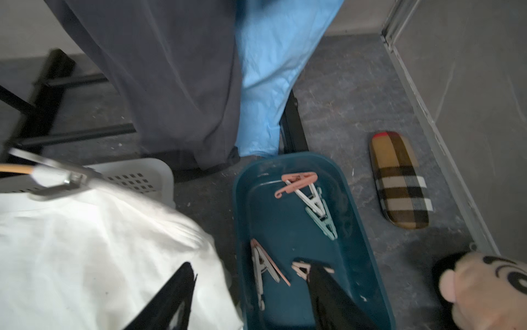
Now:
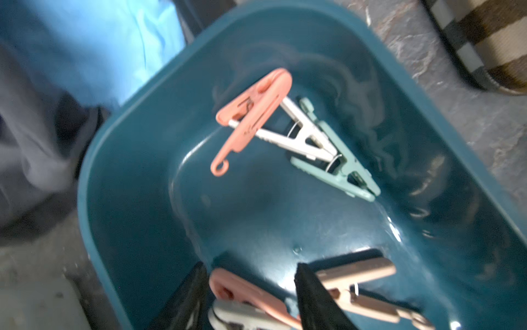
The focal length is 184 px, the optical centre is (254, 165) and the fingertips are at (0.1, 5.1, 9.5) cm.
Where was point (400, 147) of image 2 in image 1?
[350, 223]
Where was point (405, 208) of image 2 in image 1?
[346, 249]
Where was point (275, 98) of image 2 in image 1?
[309, 181]
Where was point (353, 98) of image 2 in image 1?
[337, 196]
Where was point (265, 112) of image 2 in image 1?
[303, 184]
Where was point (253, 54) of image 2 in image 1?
[307, 163]
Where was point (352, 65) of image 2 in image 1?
[340, 185]
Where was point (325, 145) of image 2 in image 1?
[321, 208]
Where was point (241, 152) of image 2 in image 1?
[288, 193]
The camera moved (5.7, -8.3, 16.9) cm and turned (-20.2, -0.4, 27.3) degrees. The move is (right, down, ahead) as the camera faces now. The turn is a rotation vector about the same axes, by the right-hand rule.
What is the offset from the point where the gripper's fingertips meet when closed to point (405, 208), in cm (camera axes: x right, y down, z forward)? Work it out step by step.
In image 1: (346, 249)
Lens distortion: small, but non-square pixels can throw off triangulation
Depth by eye: about 11.9 cm
Right of the camera: about 9.8 cm
Down from the camera: about 2.6 cm
Offset = (right, down, depth) - fingertips = (9.8, 2.6, 11.9) - (0.1, 5.1, 9.5) = (9.7, -2.5, 2.4) cm
Would the fingertips close on that exact spot? no
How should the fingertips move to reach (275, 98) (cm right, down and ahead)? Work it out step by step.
In image 1: (309, 181)
Lens distortion: small
With the camera's turn undone = (309, 181) rotated by (20.2, 0.4, -27.3) degrees = (299, 88)
Disparity in x = 299 - 275 = 24 px
Pixels from centre = 299 - 254 = 45 px
Depth = (focal length * move right - pixels from centre * move ahead) / disparity = (184 * 5.7 - 45 * 16.9) / 24 = (1048.8 - 760.5) / 24 = 288.3 / 24 = 12.0 cm
Right of the camera: about 1.4 cm
Down from the camera: about -4.1 cm
Offset = (right, down, depth) - fingertips = (1.4, -4.1, 12.0) - (0.1, 5.1, 9.5) = (1.3, -9.2, 2.5) cm
Would the fingertips close on that exact spot? no
